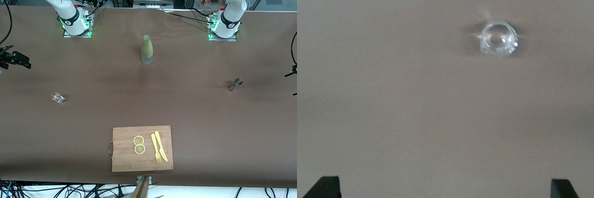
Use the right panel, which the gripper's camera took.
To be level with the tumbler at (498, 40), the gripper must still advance 15.1in.
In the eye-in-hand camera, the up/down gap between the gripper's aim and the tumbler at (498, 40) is 1.5in up.
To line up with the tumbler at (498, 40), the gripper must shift right.
